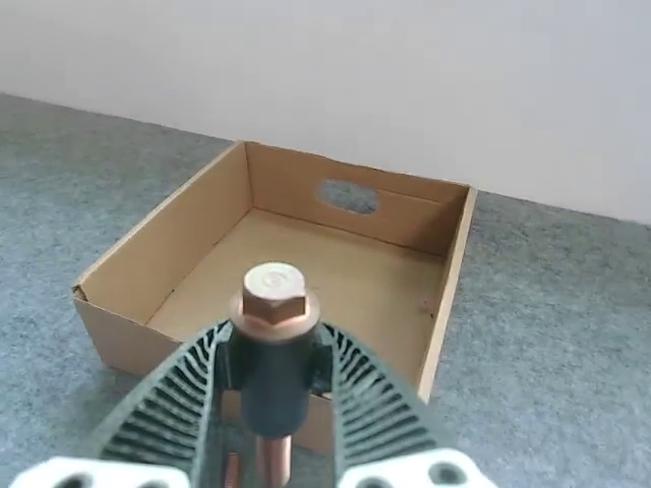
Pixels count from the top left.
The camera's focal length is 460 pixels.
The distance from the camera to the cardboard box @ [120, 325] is 9.5in.
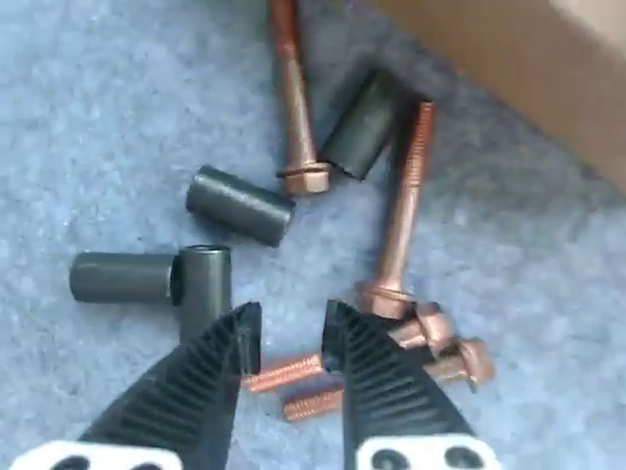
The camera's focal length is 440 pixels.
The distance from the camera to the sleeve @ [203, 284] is 5.9in.
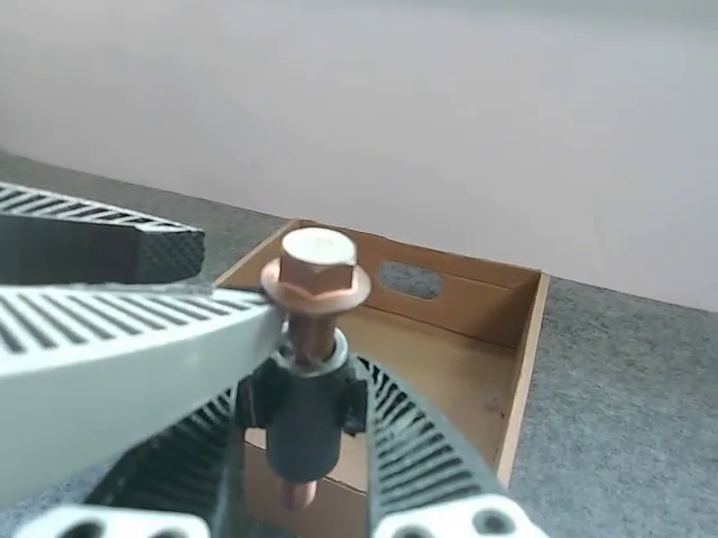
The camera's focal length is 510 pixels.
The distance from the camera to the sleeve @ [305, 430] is 4.4in.
